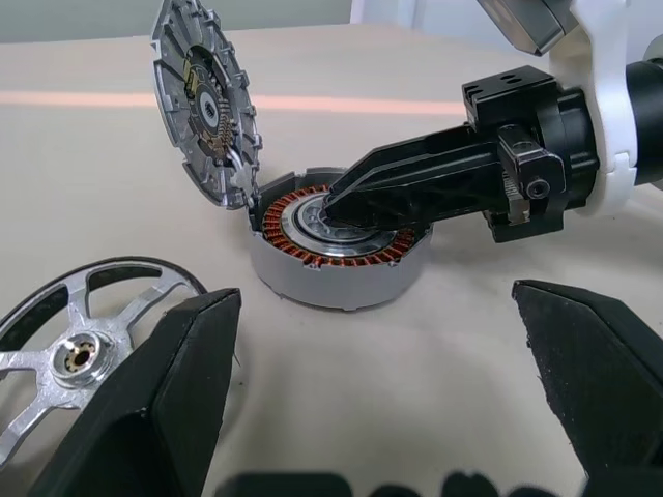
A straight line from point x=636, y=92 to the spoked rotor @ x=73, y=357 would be 192 mm long.
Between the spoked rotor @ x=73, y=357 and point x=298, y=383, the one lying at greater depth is point x=298, y=383.
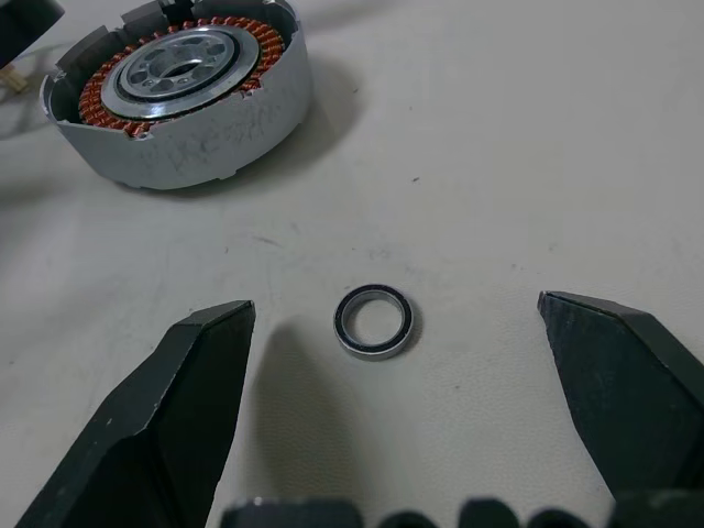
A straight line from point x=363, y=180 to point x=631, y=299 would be 85 mm long.
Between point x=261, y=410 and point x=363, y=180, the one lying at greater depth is point x=363, y=180.
